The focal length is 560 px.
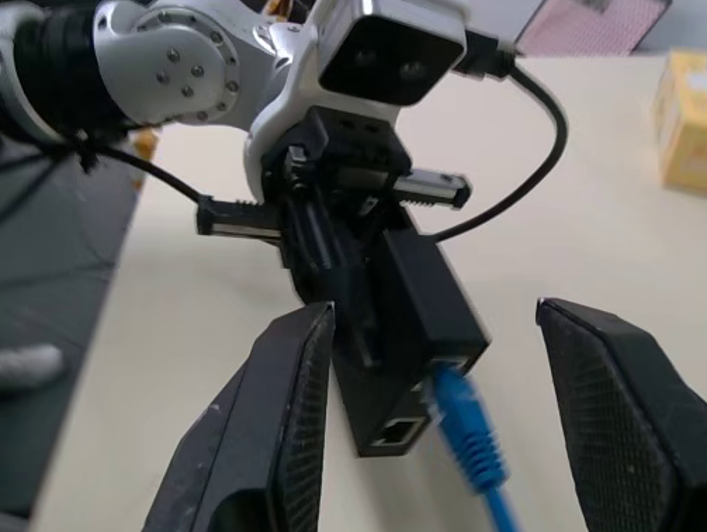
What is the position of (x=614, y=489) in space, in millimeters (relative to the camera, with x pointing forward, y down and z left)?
(69, 29, -33)

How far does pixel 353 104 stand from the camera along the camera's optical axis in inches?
8.14

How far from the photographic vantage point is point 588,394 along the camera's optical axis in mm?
78

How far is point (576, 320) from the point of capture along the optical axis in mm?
86

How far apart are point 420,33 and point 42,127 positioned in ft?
0.664

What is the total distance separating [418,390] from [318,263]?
51 millimetres

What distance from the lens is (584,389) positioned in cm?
8.0

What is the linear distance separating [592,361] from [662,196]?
0.420 metres

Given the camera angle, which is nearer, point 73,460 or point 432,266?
point 432,266

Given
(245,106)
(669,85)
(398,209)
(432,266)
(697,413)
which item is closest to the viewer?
(697,413)

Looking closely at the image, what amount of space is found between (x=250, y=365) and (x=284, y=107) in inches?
5.93

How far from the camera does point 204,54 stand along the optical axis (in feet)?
0.842

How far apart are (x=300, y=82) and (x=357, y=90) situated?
0.072 feet

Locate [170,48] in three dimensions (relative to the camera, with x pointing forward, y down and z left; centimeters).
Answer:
(25.5, -9.9, 8.3)

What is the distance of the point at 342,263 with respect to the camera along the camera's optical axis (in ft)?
0.560

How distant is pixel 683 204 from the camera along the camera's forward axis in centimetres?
42.2

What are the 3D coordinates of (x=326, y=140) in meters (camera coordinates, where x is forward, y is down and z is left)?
(0.192, -0.043, 0.009)

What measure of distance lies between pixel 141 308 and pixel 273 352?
0.877ft

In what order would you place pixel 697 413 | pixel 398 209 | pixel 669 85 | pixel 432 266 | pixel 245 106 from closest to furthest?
pixel 697 413
pixel 432 266
pixel 398 209
pixel 245 106
pixel 669 85

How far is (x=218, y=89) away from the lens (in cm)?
26.8

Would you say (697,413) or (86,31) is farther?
(86,31)

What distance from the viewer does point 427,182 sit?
21.7cm
